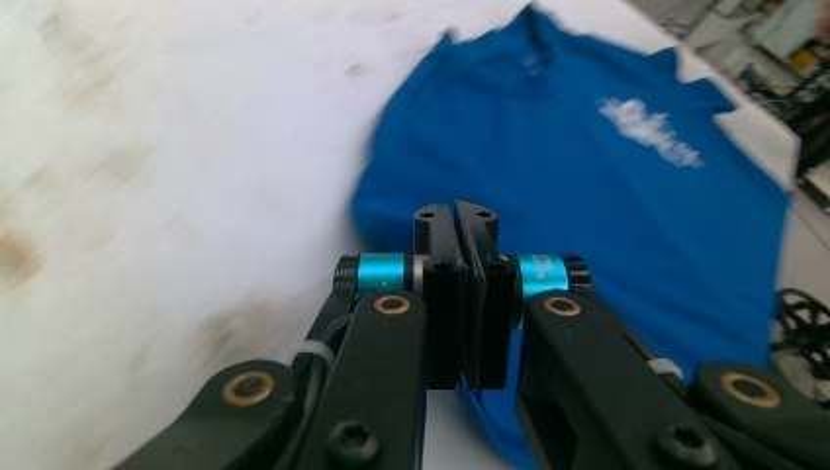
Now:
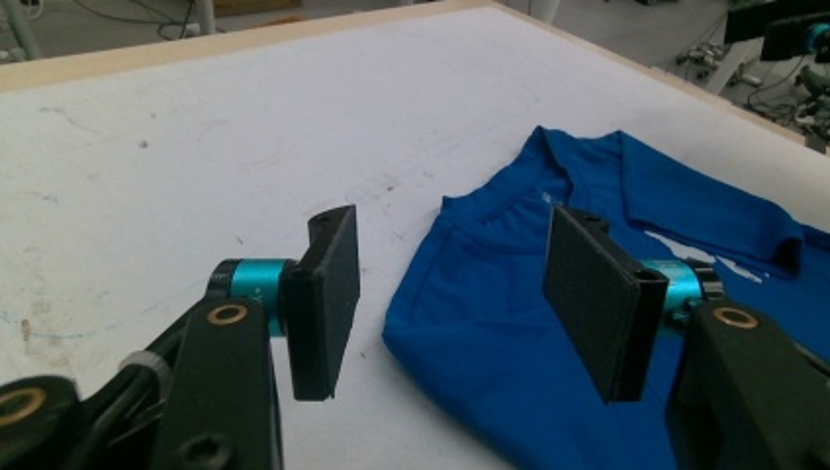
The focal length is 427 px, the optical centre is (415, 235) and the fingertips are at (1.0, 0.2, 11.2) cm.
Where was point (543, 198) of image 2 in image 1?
[525, 62]
